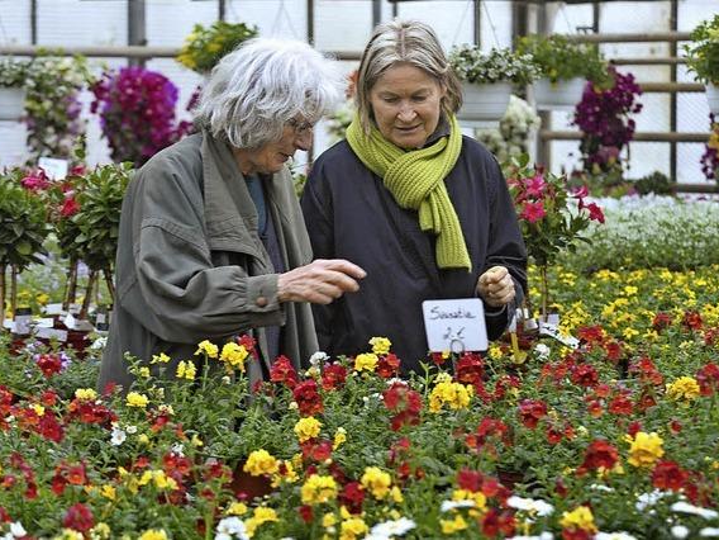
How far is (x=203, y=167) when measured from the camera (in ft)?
19.6

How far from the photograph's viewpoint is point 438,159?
21.9 feet

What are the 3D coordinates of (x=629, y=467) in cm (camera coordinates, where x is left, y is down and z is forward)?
(-42, 31, 471)

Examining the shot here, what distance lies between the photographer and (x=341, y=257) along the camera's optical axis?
6.69m

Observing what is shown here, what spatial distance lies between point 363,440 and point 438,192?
147cm

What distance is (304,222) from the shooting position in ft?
21.4

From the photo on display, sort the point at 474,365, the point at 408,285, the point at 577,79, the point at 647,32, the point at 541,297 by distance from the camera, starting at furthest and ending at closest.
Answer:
the point at 647,32 > the point at 577,79 > the point at 541,297 > the point at 408,285 > the point at 474,365

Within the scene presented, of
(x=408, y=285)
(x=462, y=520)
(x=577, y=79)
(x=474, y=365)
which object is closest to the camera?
(x=462, y=520)

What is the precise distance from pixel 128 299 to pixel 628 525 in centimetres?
178

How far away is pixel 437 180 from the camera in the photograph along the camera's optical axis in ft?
21.7

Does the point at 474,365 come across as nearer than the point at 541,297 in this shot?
Yes

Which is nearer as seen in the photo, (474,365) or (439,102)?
(474,365)

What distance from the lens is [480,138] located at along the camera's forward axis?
68.4 feet

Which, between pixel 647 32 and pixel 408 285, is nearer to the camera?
pixel 408 285

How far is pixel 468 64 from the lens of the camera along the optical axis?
1574 centimetres

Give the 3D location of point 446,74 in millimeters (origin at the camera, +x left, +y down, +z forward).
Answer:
(-190, -429, 6605)

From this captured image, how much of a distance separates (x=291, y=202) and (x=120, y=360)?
21.4 inches

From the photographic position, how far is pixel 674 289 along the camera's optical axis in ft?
36.2

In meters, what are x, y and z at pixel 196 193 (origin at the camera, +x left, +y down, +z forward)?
(0.32, -0.15, 5.90)

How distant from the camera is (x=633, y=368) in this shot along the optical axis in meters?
5.82

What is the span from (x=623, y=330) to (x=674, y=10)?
15.3 m

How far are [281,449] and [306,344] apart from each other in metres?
1.17

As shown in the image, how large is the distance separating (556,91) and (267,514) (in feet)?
51.7
